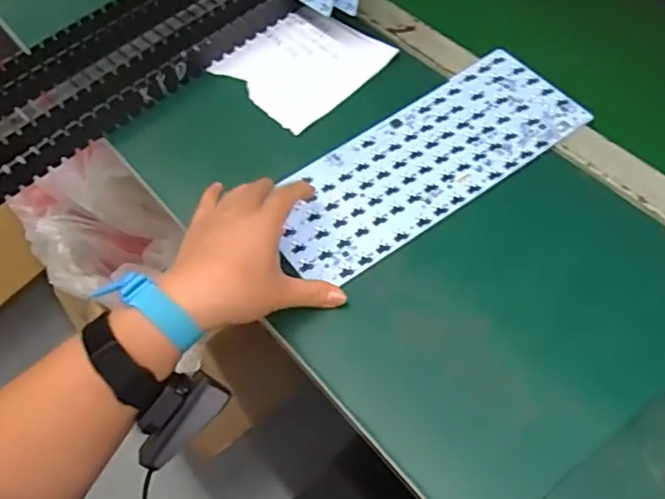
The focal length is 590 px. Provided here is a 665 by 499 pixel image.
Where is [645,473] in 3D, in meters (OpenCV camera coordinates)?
(0.205, 0.147, 0.392)

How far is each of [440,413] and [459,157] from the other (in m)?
0.235

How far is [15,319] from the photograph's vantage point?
121.9 cm

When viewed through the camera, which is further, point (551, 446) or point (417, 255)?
point (417, 255)

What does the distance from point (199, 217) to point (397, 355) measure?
190mm

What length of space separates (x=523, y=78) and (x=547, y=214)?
0.164 metres

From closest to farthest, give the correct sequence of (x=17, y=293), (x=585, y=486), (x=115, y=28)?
(x=585, y=486), (x=115, y=28), (x=17, y=293)

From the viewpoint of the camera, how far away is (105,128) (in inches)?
23.00

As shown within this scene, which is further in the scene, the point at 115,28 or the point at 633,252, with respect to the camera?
the point at 115,28

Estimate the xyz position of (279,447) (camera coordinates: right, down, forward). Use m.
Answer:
(-0.098, 0.369, 1.105)

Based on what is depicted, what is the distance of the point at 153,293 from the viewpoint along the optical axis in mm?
398

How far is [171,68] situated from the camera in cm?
59.9

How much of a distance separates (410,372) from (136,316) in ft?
0.662

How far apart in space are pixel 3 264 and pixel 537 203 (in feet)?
3.502

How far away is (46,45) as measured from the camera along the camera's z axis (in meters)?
0.624

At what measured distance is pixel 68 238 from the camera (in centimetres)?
93.3

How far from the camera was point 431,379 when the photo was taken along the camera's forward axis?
17.45 inches

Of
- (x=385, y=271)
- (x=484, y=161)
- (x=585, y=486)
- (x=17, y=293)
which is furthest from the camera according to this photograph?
(x=17, y=293)

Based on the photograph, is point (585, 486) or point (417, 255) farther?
point (417, 255)

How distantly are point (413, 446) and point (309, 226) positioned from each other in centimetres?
20.0

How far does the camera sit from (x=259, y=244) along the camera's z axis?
0.432m

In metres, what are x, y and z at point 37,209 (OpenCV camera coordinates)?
(-0.494, -0.067, 0.988)

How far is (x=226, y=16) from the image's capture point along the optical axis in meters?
0.642
